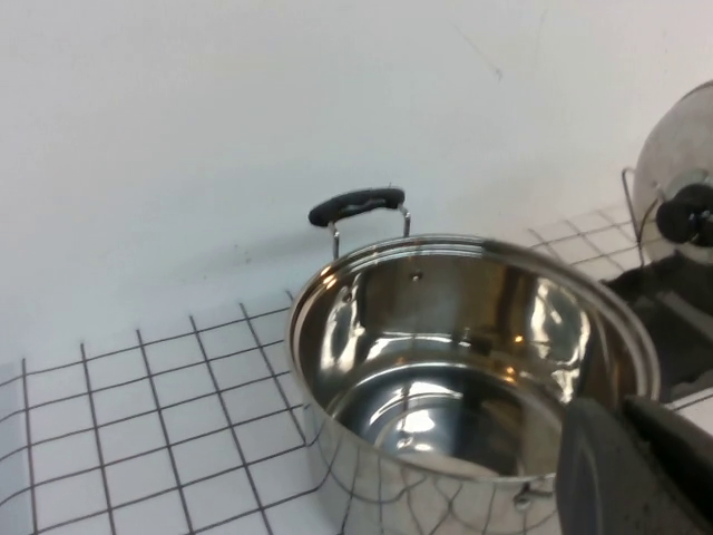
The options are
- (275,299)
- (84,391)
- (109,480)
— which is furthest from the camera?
(275,299)

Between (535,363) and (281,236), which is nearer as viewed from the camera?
(535,363)

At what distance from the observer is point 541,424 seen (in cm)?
52.8

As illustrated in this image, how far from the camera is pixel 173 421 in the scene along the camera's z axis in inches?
21.75

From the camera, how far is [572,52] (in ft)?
2.21

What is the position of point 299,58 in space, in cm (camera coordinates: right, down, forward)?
(-4.4, -18.1, 56.0)

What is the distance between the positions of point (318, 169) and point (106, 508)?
335 millimetres

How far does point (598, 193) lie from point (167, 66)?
1.727 feet

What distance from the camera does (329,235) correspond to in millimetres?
677

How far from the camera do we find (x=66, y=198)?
0.55 metres

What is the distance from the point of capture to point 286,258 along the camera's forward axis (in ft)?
2.20

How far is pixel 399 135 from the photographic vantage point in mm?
645

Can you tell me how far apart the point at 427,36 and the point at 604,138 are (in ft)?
0.91

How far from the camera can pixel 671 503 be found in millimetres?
79

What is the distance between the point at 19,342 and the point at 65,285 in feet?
0.23

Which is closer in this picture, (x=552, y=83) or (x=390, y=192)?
(x=390, y=192)

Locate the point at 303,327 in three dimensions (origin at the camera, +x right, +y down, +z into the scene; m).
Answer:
(-0.034, 0.035, 0.466)

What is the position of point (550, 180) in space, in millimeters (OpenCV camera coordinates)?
(224, -109, 763)

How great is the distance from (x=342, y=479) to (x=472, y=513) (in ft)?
0.29

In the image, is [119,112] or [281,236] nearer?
[119,112]

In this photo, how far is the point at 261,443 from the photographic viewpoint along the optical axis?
1.752 feet

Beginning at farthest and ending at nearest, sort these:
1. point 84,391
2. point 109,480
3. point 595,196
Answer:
point 595,196 → point 84,391 → point 109,480

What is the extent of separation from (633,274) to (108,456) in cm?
52.4
